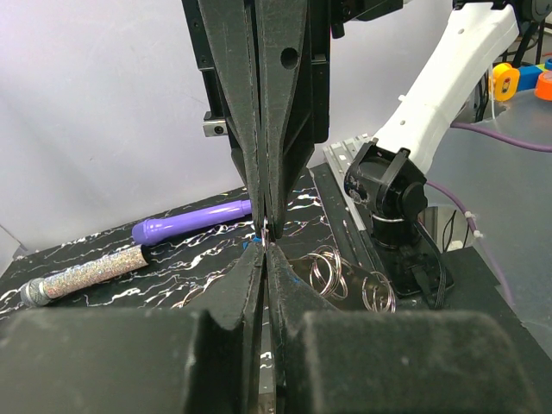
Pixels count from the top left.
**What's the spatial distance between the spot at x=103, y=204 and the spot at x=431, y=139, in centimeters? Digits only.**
65.6

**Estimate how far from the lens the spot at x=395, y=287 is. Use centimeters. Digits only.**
42.4

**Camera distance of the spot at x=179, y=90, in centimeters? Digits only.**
59.1

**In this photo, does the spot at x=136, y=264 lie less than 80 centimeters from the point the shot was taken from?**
Yep

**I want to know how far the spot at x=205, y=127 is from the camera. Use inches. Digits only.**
8.4

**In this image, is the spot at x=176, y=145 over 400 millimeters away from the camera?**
Yep

